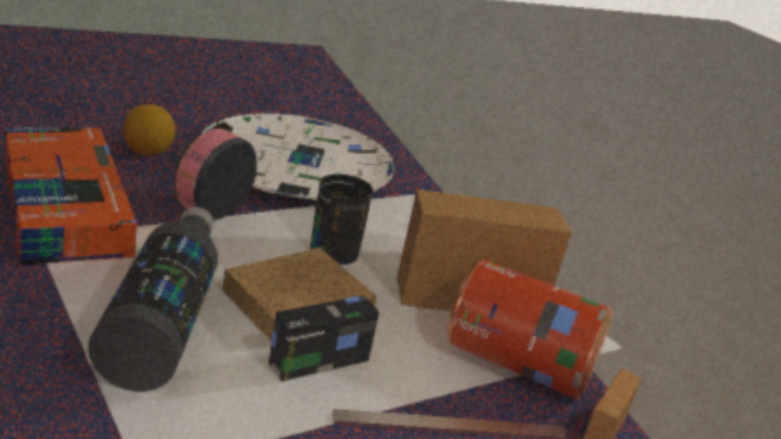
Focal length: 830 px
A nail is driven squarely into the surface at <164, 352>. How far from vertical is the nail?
89 degrees
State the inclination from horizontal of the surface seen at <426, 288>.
90 degrees
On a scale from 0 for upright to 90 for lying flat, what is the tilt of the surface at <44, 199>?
90 degrees
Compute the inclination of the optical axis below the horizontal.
27 degrees
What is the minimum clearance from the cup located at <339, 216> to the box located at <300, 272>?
1.3 cm
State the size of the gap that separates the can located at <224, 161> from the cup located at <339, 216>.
8.0 cm
